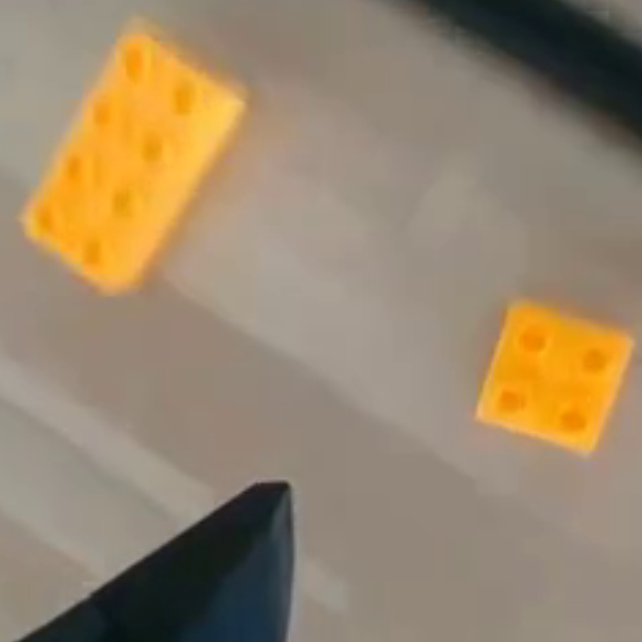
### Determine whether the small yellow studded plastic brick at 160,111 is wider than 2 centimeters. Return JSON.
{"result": true}

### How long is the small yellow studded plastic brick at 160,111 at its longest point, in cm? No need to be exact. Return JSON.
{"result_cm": 7}

